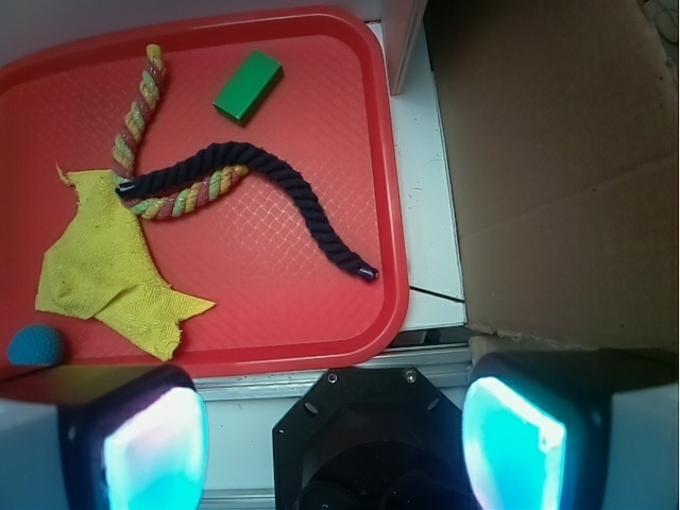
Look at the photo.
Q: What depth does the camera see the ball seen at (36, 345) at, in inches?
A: 10.4 in
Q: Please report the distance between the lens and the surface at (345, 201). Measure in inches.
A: 11.5 in
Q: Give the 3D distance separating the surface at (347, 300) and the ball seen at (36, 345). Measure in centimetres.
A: 25.5 cm
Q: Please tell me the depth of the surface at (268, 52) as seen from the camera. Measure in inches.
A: 12.0 in
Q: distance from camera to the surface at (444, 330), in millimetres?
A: 283 mm
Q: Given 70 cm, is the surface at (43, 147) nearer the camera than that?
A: yes
